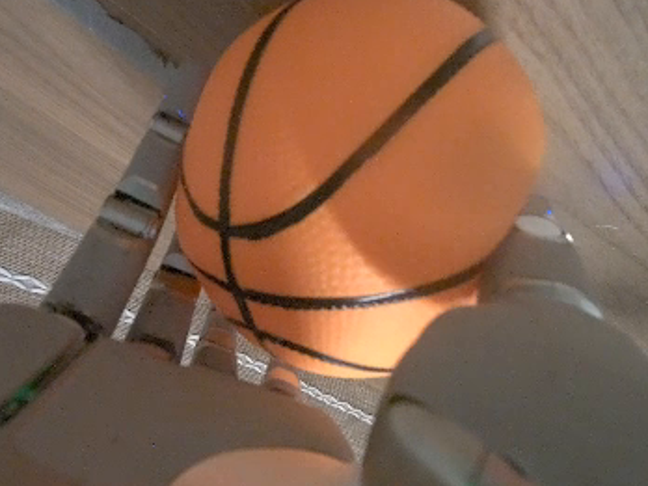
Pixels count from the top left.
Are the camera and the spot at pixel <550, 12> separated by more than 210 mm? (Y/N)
N

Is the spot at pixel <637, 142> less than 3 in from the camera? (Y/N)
N

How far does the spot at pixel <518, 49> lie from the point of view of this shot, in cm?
~15.3 cm

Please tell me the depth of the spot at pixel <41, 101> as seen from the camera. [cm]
~21.8 cm

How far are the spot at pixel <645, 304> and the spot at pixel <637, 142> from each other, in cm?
~13.1 cm

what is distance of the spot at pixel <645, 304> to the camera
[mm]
~270 mm

